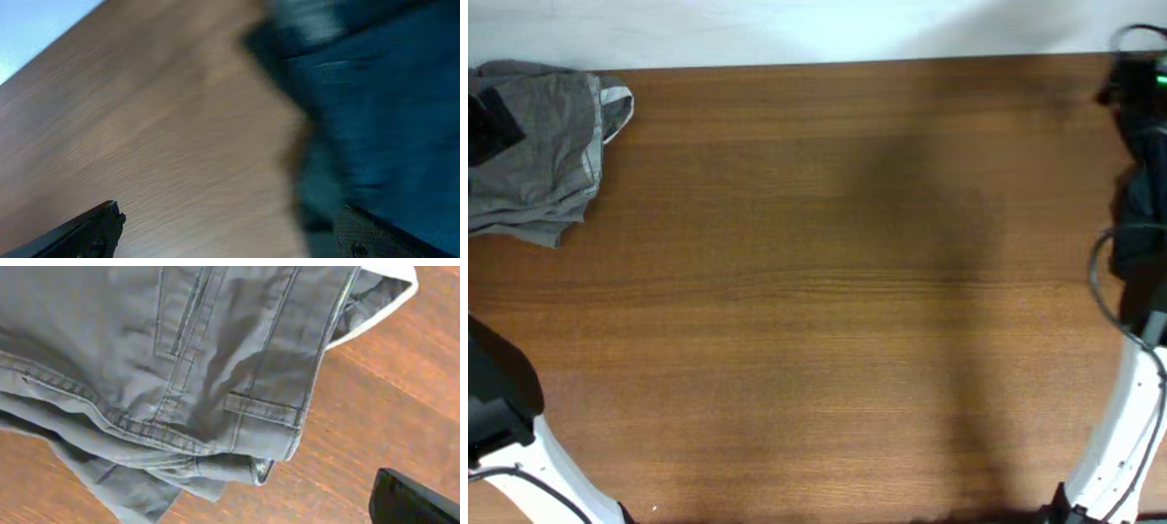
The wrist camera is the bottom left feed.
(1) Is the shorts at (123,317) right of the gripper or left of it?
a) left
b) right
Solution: a) left
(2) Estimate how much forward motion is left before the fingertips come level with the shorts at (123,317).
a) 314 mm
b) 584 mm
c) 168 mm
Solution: c) 168 mm
